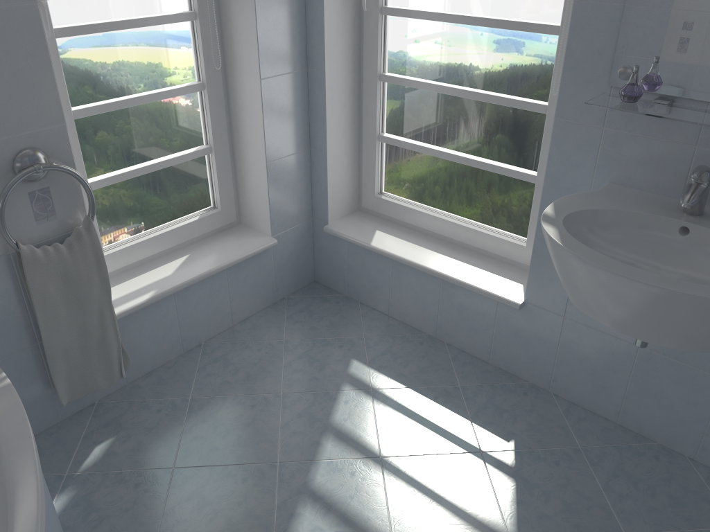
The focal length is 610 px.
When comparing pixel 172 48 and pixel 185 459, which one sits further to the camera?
pixel 172 48

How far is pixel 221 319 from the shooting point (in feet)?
8.47

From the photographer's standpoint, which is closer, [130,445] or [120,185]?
[130,445]

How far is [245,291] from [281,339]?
264mm

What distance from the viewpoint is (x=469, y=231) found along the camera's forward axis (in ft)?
8.19

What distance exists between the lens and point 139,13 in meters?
2.09

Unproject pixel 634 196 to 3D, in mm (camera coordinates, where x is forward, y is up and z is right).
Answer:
(1751, 198, 797)

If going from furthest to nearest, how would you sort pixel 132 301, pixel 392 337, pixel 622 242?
pixel 392 337 > pixel 132 301 > pixel 622 242

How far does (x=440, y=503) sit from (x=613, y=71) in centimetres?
135

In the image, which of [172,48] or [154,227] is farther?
[154,227]

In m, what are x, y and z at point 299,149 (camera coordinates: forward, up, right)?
(2.61, 0.49, -0.23)

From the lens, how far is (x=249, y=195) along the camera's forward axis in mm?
2638

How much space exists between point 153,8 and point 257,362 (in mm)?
1346

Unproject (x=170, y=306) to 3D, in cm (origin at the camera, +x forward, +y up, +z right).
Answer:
(235, -16, -70)

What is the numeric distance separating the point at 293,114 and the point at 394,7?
0.57m

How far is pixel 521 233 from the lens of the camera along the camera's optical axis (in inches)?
92.7

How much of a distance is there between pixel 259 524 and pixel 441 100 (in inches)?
64.1

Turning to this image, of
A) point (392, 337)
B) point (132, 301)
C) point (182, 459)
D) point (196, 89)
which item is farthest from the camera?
point (392, 337)

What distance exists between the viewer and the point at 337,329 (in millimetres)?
2630

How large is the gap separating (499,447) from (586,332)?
488mm

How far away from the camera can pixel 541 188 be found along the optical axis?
2214 millimetres

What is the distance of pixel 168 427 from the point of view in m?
2.12

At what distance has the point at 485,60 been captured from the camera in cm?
219
